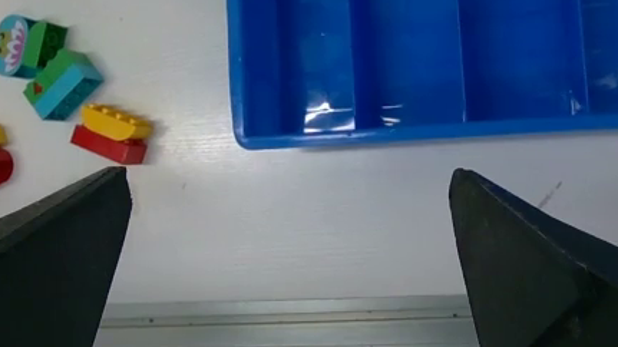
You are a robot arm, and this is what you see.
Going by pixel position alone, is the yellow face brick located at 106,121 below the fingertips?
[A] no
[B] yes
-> A
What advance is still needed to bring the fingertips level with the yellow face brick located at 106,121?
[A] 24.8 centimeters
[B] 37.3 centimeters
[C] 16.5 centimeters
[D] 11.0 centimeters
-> A
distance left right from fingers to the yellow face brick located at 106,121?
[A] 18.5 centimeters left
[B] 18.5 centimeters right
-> A
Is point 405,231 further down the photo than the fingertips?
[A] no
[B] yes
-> B
